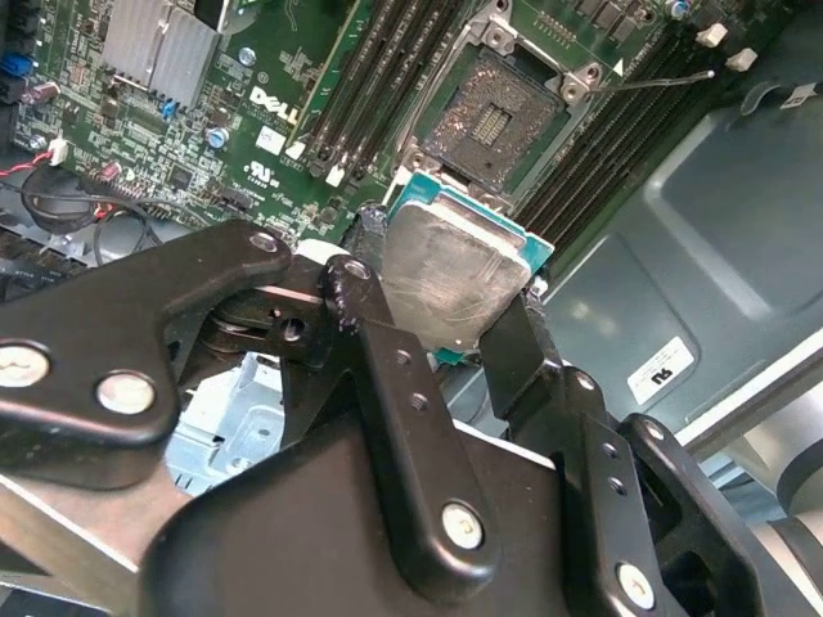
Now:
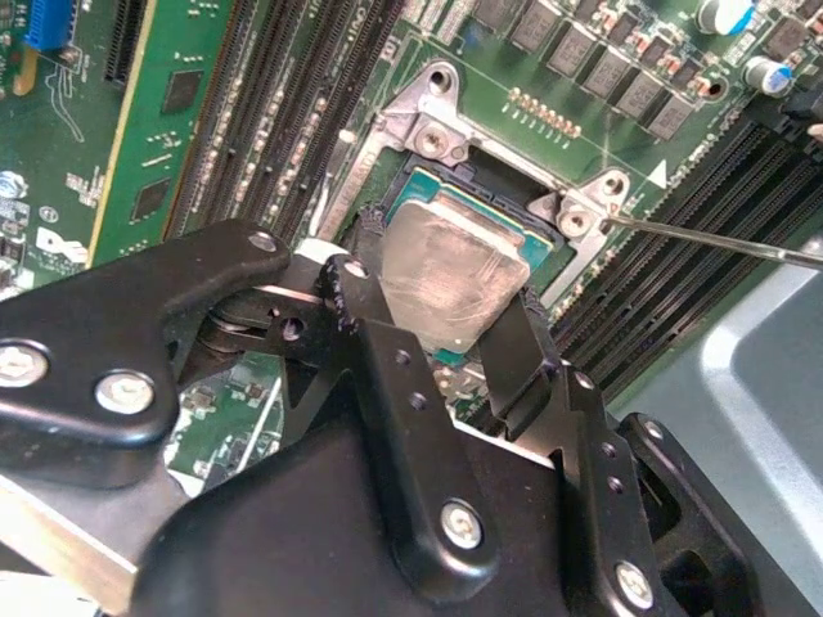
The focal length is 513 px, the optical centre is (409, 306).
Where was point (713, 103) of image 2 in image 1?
[648, 25]
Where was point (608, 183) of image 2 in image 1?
[590, 71]
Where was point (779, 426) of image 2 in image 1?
[682, 212]
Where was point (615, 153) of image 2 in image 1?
[594, 52]
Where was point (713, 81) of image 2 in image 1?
[647, 11]
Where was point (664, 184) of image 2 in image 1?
[621, 73]
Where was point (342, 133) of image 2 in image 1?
[445, 32]
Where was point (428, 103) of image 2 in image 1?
[495, 16]
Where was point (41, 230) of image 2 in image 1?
[255, 88]
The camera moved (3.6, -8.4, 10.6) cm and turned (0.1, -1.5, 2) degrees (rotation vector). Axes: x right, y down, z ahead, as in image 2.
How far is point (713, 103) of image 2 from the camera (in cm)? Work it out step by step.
Same point in image 1: (648, 25)
Lens distortion: small
Without the rotation = (648, 25) rotated by (-0.1, 1.5, -2) degrees = (654, 14)
Shift in y = 14 - 103 = -89 px
Pixels from centre = 14 - 306 = -292 px
Depth = (focal length × move down - pixels from centre × move ahead) / shift = (513 × (-8.4) - (-292) × 10.6) / (-89) = (-4309.2 - (-3095.2)) / (-89) = -1214 / (-89) = 13.6 cm
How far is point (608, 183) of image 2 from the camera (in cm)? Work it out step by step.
Same point in image 1: (590, 71)
Lens distortion: small
Without the rotation = (590, 71) rotated by (-0.1, 1.5, -2) degrees = (597, 63)
Shift in y = 63 - 183 = -120 px
Pixels from centre = 63 - 306 = -243 px
Depth = (focal length × move down - pixels from centre × move ahead) / shift = (513 × (-8.4) - (-243) × 10.6) / (-120) = (-4309.2 - (-2575.8)) / (-120) = -1733.4 / (-120) = 14.4 cm
